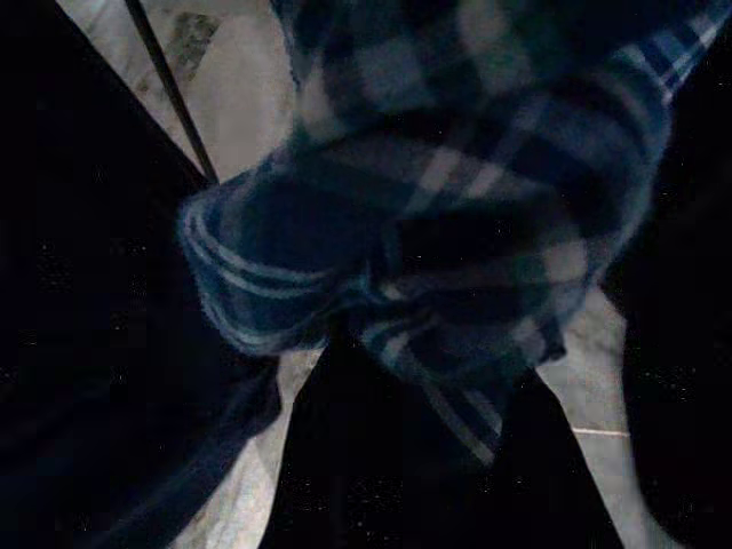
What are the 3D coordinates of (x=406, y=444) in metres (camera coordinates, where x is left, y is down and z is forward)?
(-0.005, 0.023, 0.060)

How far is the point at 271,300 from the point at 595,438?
682 millimetres

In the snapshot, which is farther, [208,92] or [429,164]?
[208,92]

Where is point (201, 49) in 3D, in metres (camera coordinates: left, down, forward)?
(0.316, -0.424, 0.877)

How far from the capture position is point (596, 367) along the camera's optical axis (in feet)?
2.129

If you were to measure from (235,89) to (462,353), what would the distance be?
890mm

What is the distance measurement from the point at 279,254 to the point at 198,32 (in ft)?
3.300

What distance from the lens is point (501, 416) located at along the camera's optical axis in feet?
0.198

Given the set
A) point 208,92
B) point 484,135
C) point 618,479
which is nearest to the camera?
point 484,135

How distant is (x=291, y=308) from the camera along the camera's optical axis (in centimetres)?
6.3

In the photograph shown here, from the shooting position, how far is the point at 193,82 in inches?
33.69

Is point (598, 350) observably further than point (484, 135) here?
Yes

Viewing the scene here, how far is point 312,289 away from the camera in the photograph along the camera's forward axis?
0.061 meters

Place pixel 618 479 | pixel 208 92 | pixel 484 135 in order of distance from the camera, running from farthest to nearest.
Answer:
pixel 208 92 → pixel 618 479 → pixel 484 135

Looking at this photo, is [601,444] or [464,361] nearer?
[464,361]

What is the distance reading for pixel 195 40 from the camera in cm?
88.6

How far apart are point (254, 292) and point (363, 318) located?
0.051ft

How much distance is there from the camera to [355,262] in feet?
0.193

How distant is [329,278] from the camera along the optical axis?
0.060m

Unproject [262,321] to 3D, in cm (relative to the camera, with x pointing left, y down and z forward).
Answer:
(1.5, 0.7, 6.4)

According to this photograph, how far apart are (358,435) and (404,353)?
12 millimetres

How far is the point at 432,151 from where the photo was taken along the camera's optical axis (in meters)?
0.054
